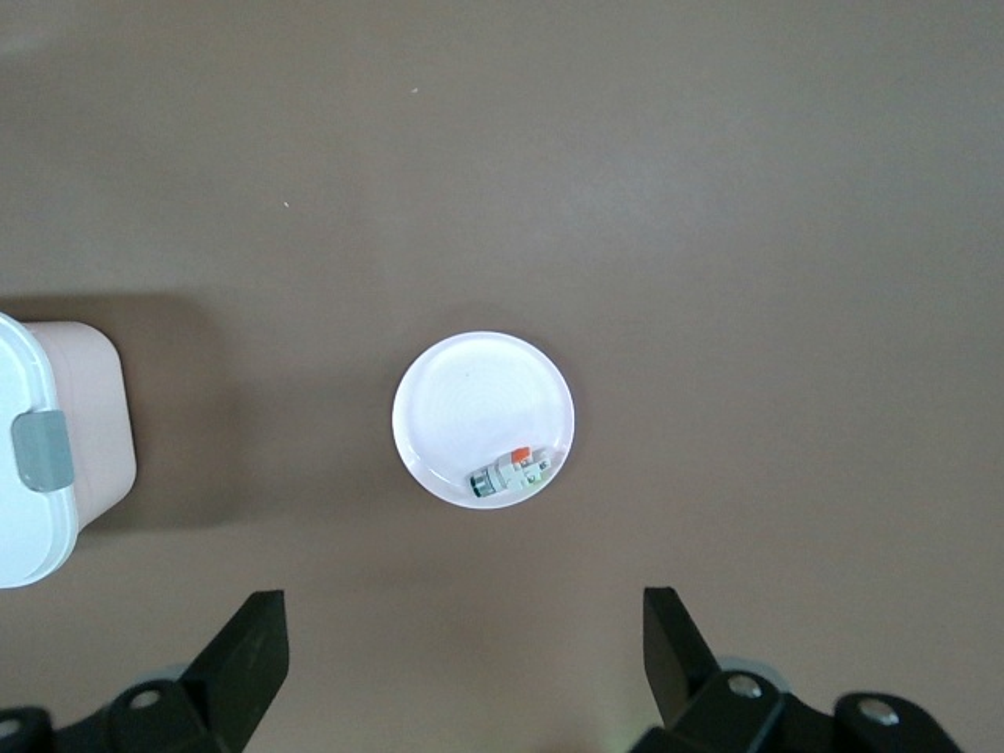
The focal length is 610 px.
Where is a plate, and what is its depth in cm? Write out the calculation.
Position in the image: (482, 396)
Opposite edges: (392, 421), (573, 421)
Size in the image = 573 - 392 = 181 px
Physical size ≈ 18.3 cm
Depth = focal length · physical size / size in the image = 610 · 18.3 / 181 = 61.7 cm
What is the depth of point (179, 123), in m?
0.59
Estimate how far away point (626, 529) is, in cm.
65.0
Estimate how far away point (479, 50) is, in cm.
57.4
